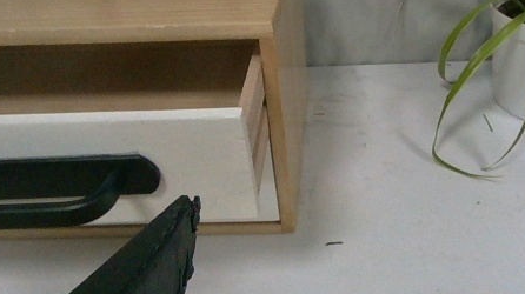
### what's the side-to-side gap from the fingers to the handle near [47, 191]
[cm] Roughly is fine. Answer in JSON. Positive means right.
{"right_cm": -17}

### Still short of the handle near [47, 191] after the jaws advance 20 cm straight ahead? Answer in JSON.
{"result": false}

